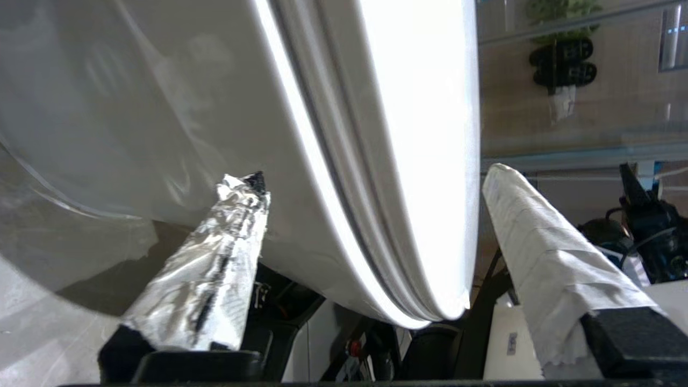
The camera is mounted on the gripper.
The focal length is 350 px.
Can you tell me which is farther away, the point at (222, 32) or the point at (330, 256)?
the point at (330, 256)
How much distance lies between the point at (620, 155) and the point at (90, 329), point to point?
1.390 m
Please report the distance between the lens and the point at (620, 155).
1.082 m
What depth would a depth sensor at the camera report for the point at (349, 144)?
0.171 m
The point at (18, 214) — depth?
0.399 m
